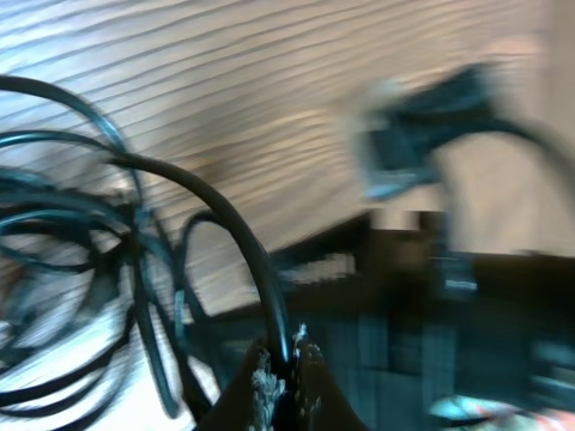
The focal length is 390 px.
Find the difference in distance from the camera, pixel (129, 138) versus pixel (50, 56).
=> approximately 1.3 in
How much distance lies between pixel (50, 56) and pixel (558, 24), point to point?
=> approximately 30.2 in
distance pixel (138, 317) and pixel (283, 32)
=> approximately 8.6 in
Tell me how far into the scene pixel (283, 32) sits, measured from the camera.
=> approximately 11.2 in
how far is pixel (16, 381) from pixel (54, 317) in real life
=> approximately 1.4 in
Does pixel (54, 317) sit beyond the 6 in mark from the camera?
=> yep
Which one's further back, pixel (558, 24) or pixel (16, 381)?
=> pixel (558, 24)
